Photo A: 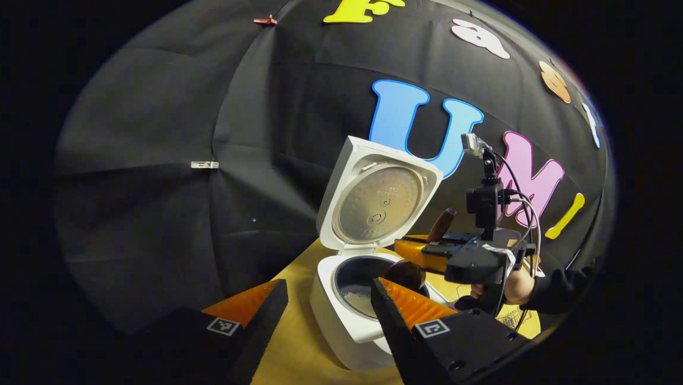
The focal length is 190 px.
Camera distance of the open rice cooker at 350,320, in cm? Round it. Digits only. 22
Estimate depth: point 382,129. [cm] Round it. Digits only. 52
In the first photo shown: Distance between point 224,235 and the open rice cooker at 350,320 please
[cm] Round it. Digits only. 59
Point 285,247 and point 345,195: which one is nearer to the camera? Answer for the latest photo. point 345,195
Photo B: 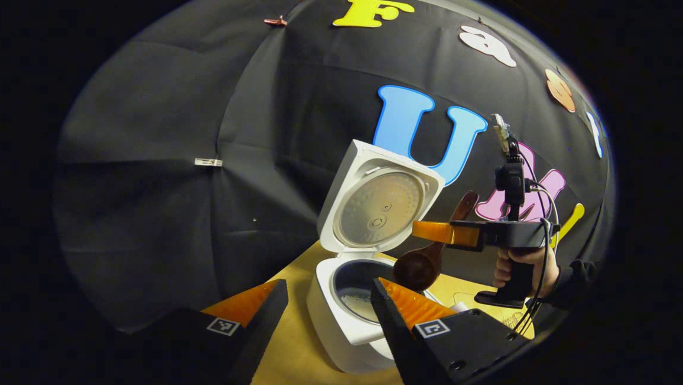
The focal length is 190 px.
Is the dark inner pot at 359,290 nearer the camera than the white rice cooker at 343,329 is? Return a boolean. False
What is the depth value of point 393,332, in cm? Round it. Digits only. 7
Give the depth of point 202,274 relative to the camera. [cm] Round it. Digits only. 51
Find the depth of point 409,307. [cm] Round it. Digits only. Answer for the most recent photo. 9
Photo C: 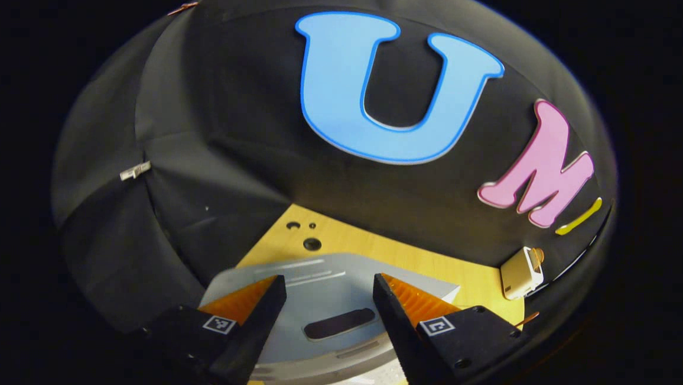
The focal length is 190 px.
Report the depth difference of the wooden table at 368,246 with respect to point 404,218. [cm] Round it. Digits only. 10
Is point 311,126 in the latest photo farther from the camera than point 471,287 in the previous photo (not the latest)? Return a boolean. False
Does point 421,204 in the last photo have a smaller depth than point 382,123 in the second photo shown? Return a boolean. True
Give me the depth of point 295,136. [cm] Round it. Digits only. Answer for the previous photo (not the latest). 61
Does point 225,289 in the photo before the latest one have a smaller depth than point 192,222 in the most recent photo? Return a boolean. False
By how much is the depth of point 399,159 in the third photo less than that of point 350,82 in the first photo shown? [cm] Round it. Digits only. 14
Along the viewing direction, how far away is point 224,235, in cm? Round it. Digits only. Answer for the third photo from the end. 59
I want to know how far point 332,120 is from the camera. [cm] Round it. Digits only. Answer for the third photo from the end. 55
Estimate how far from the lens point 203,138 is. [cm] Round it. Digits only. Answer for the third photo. 41
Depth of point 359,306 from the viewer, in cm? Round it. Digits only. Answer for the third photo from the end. 35
